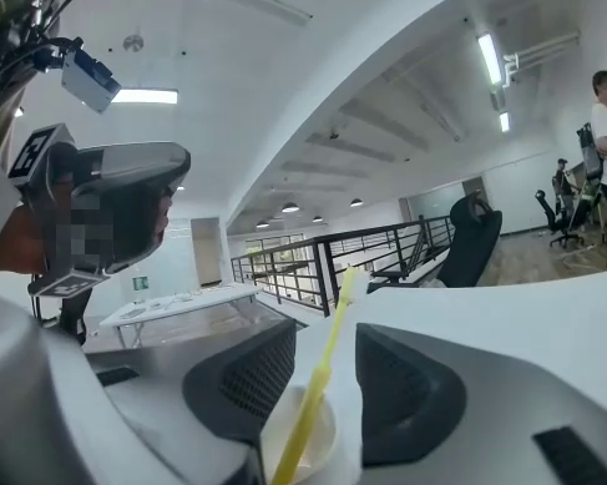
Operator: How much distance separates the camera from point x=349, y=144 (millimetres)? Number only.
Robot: 4157
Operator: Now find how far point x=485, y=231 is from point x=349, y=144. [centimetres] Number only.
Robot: 436.9
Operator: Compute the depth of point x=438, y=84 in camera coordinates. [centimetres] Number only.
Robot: 205.3
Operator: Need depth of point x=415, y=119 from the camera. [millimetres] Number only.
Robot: 3191
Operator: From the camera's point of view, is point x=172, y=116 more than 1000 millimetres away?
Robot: Yes.
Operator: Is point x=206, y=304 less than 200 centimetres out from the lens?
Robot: Yes.
